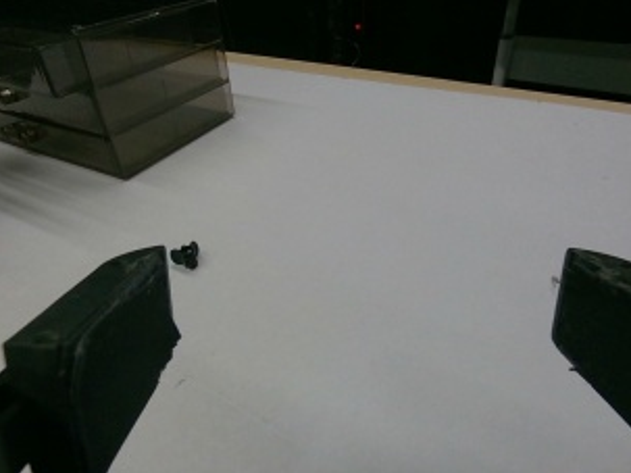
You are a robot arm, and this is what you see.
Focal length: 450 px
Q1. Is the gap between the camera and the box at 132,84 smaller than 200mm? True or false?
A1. false

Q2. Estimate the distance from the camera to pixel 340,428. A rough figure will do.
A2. It's 171mm away.

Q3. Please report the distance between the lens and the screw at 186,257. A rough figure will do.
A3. It's 249mm away.

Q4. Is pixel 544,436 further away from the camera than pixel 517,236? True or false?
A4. false

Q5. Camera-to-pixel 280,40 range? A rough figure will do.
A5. It's 1867mm away.

